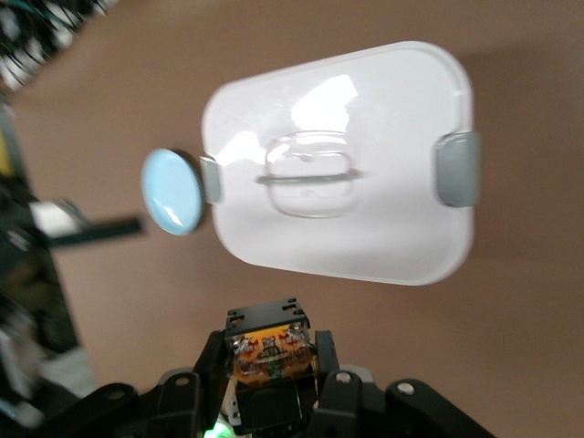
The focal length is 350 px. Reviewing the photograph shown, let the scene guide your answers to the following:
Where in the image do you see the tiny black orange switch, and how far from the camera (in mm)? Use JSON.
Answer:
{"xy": [269, 349], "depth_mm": 141}

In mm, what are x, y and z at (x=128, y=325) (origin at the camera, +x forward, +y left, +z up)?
(1044, 493, -312)

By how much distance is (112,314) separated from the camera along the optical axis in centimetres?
108.6

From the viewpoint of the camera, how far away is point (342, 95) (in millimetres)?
361

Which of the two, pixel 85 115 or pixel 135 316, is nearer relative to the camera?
pixel 85 115

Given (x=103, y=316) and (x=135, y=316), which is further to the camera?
(x=103, y=316)

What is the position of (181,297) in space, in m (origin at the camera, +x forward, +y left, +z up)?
(0.859, 0.275, -0.187)

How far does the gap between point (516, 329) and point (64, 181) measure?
3.943 feet

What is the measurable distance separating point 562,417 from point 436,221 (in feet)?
1.146

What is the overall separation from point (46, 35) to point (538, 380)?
51.40 inches

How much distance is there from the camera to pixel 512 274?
17.67 inches

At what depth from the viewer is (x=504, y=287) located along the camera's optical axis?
18.02 inches

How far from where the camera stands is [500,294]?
46.2 centimetres

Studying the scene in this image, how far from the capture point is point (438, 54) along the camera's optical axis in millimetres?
307

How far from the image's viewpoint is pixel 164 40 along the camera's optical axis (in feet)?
2.303

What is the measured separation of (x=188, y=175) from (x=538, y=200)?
0.597m

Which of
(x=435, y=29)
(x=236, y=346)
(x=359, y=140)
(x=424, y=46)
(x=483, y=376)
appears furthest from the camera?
(x=483, y=376)

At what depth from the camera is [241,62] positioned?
0.609 meters
